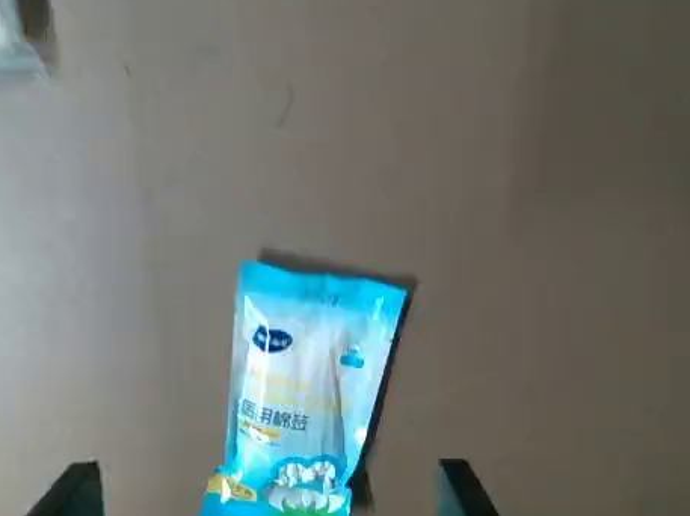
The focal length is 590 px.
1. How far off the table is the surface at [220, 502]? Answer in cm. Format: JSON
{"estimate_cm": 1.6}
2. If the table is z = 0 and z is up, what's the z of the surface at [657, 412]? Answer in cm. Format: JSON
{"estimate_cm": 0.0}
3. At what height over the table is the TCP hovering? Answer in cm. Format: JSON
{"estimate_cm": 18.7}
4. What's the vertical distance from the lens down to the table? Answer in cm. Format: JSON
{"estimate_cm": 31.8}
